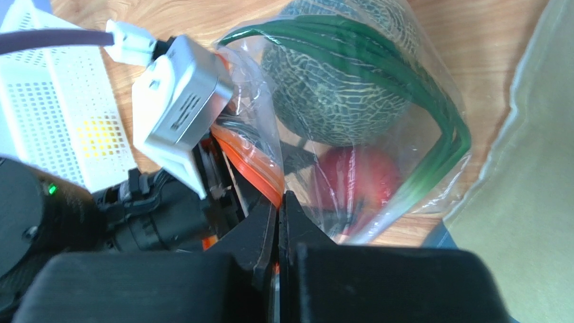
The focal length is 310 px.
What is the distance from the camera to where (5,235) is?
0.379 feet

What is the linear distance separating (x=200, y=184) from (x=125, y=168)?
0.432 m

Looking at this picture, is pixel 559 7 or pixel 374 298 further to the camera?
pixel 559 7

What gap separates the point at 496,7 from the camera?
0.763 feet

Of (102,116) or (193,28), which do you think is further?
(102,116)

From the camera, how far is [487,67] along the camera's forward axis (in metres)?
0.242

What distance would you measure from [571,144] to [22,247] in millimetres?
251

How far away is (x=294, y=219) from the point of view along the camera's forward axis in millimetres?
106

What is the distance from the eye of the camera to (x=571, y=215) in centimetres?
15.3

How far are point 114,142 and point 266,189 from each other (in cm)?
49.0

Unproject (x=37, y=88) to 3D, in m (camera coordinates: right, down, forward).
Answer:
(-0.514, -0.150, 0.611)

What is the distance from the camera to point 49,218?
124 mm

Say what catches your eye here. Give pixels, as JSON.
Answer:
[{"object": "basket", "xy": [48, 93]}, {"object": "zip-top bag", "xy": [257, 100]}]

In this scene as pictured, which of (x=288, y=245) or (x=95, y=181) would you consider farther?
(x=95, y=181)

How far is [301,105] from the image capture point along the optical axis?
17.0 cm

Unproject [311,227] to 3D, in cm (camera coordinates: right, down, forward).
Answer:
(0.8, 2.1, 9.9)

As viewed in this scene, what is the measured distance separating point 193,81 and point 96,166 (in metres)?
0.436

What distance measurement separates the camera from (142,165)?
535mm
